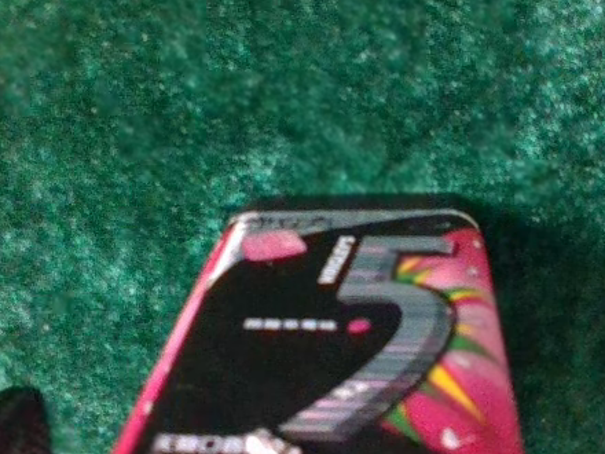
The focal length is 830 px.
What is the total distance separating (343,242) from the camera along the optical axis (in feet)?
0.391

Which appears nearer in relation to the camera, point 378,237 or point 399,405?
point 399,405

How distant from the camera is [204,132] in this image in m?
0.137

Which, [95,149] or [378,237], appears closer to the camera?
[378,237]

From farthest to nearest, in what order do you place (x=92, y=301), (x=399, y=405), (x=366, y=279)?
(x=92, y=301)
(x=366, y=279)
(x=399, y=405)

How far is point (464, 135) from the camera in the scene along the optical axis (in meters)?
0.132

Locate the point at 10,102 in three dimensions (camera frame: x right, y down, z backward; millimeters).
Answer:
(-48, -20, -139)

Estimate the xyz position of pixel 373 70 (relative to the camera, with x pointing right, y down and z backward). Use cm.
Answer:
(1.1, -2.4, -12.9)

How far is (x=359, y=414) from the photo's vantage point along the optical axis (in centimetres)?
8.3

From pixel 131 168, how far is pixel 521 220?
66mm

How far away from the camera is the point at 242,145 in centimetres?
13.7

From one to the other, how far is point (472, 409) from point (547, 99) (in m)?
0.062

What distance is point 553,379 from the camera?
14.7cm

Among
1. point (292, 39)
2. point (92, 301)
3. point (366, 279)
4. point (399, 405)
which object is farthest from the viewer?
point (92, 301)

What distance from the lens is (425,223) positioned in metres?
0.124

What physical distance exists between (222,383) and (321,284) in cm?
2.3

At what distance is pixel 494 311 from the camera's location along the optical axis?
0.103m

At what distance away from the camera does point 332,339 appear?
9.6cm

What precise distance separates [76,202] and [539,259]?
0.262 ft

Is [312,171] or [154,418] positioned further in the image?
[312,171]

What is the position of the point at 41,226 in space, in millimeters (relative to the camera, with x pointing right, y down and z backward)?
(-46, 0, -148)

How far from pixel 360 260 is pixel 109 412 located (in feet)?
0.243
